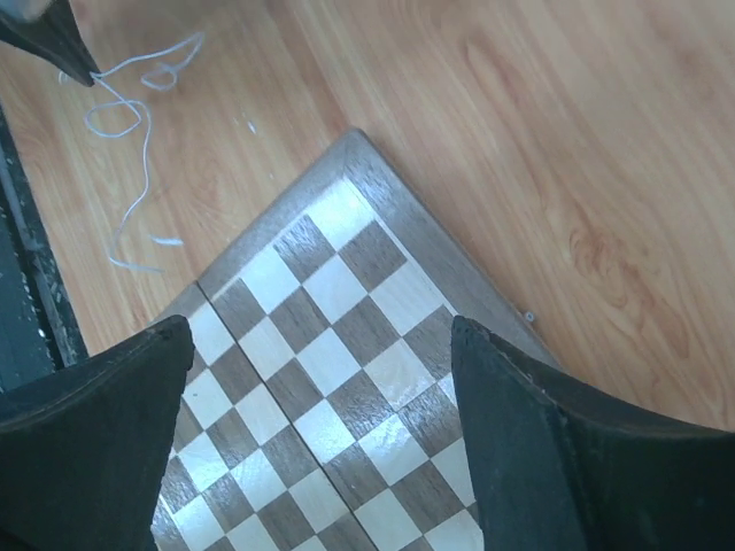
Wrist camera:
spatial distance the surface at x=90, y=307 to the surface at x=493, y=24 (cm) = 35.4
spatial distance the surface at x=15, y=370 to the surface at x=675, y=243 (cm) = 49.3
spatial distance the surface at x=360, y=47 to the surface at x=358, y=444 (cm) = 24.3
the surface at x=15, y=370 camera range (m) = 0.405
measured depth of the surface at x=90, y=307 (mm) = 382
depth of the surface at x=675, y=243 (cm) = 25.9
